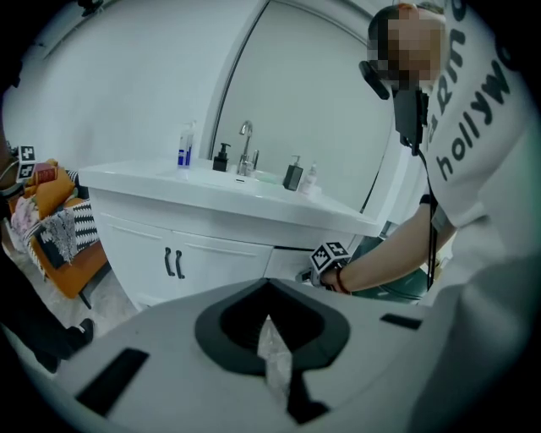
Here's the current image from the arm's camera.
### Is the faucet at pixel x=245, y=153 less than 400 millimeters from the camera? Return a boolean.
false

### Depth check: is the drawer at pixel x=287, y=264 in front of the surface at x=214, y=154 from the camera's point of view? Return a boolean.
true

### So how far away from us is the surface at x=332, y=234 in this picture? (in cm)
Roughly 38.3 centimeters.

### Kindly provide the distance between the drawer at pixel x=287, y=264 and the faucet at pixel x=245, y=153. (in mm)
I'd say 553 millimeters.

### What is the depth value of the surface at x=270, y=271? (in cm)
That's 41.4 centimeters.

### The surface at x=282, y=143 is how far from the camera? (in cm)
Maybe 85.2 centimeters.

